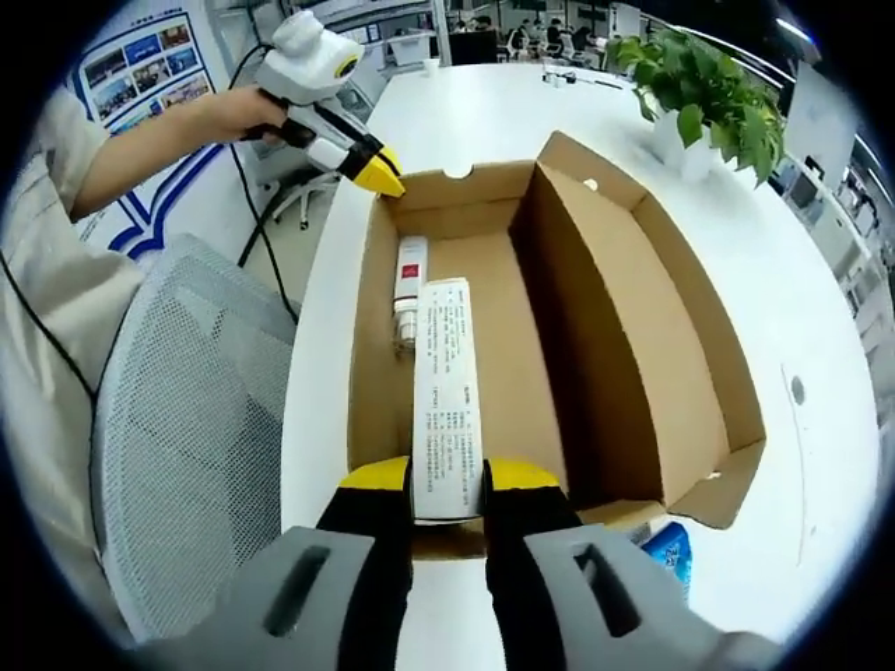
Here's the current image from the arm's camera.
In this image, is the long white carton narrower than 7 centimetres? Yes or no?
Yes.
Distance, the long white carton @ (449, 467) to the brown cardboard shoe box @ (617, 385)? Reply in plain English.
distance from the long white carton @ (449, 467) to the brown cardboard shoe box @ (617, 385) is roughly 11 centimetres
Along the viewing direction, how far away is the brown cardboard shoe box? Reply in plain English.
The brown cardboard shoe box has a depth from the camera of 15 centimetres.
